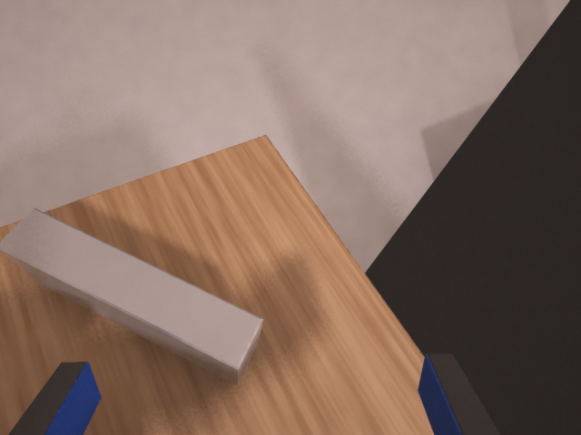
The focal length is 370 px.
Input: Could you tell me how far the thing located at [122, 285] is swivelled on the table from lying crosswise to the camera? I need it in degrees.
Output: 24 degrees
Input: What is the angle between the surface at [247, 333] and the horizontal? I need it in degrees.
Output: 1 degree
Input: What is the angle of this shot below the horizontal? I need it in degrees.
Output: 58 degrees
